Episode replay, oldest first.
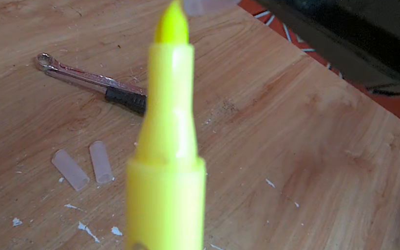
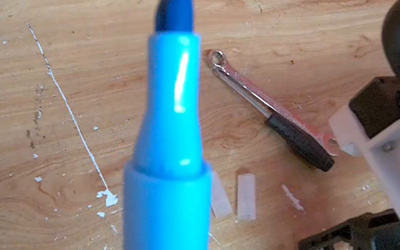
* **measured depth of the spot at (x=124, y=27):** 339mm
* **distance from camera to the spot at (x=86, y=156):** 263mm
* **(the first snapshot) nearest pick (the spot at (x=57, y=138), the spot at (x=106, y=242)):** the spot at (x=106, y=242)
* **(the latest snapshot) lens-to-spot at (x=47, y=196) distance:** 237mm
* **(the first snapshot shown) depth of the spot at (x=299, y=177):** 393mm
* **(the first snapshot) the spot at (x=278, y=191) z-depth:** 366mm
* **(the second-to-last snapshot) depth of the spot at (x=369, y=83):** 113mm
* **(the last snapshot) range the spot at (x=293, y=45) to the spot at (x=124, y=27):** 210mm
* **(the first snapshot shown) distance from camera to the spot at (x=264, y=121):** 437mm
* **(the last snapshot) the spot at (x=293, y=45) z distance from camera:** 428mm
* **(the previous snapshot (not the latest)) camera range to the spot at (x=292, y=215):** 351mm
